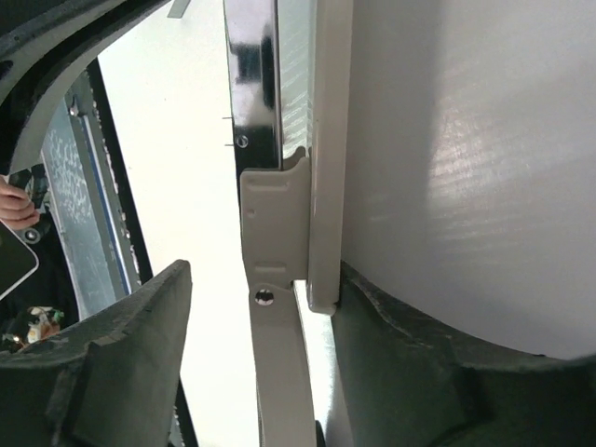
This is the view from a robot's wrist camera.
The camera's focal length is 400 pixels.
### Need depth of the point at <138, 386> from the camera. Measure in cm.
8.2 cm.

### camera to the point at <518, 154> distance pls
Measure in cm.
Depth: 9.5 cm.

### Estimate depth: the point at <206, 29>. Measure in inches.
Its depth is about 7.3 in.

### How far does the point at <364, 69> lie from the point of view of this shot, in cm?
The depth is 12.2 cm.

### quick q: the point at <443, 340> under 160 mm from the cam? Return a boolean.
True

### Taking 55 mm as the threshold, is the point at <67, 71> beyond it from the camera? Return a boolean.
True

